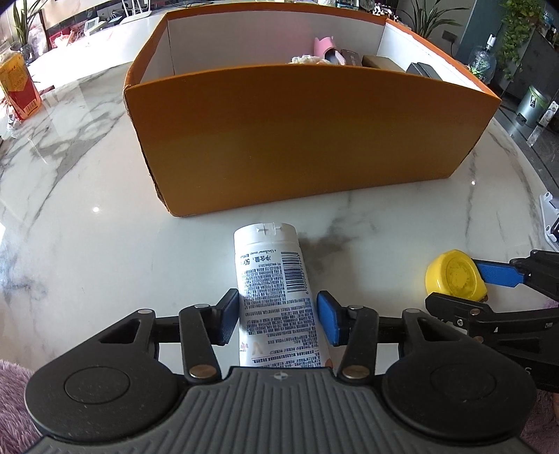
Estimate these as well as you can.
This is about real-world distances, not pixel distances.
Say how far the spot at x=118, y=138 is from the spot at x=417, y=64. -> 32.7 cm
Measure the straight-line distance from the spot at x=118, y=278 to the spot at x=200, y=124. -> 11.8 cm
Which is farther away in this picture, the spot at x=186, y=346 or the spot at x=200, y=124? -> the spot at x=200, y=124
